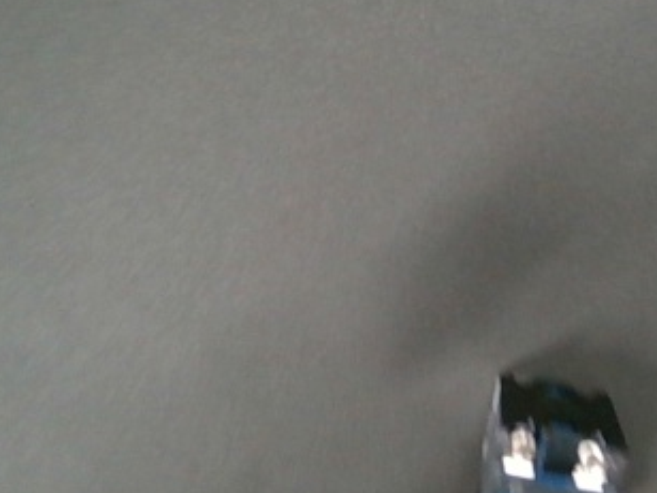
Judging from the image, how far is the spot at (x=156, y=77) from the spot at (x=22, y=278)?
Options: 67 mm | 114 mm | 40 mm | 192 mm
67 mm
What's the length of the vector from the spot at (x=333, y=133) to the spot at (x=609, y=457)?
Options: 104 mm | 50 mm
104 mm
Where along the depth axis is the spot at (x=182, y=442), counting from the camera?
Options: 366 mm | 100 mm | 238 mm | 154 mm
238 mm
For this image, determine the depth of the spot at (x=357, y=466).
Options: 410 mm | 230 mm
230 mm
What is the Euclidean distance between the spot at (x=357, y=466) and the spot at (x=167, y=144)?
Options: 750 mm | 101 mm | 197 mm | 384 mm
101 mm
